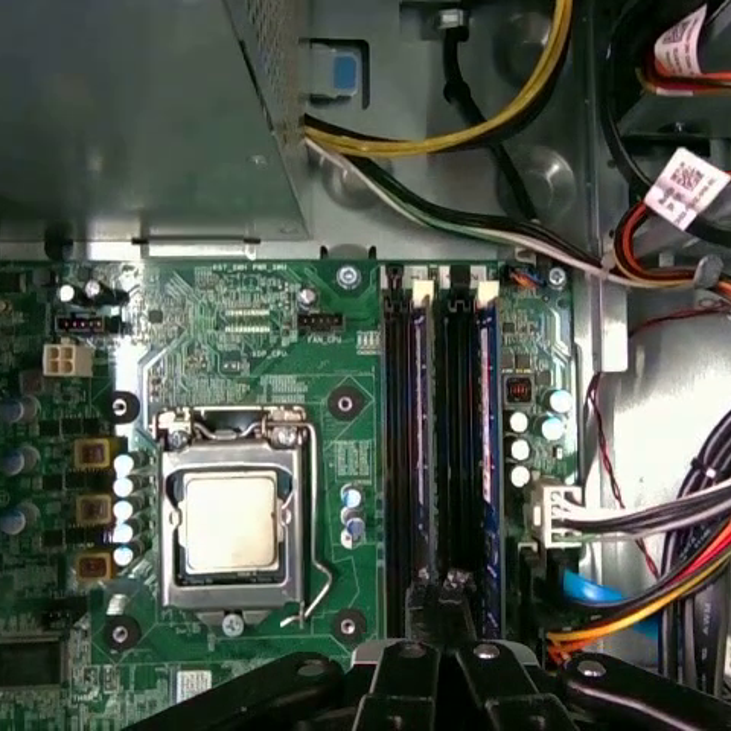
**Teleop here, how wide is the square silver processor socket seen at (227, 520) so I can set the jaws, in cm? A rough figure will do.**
Maybe 3 cm.

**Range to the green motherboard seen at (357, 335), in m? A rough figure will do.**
Looks like 0.21 m.

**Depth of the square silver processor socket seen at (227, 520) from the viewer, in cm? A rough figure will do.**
Roughly 20 cm from the viewpoint.

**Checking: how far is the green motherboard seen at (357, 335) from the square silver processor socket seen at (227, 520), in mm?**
Roughly 74 mm.

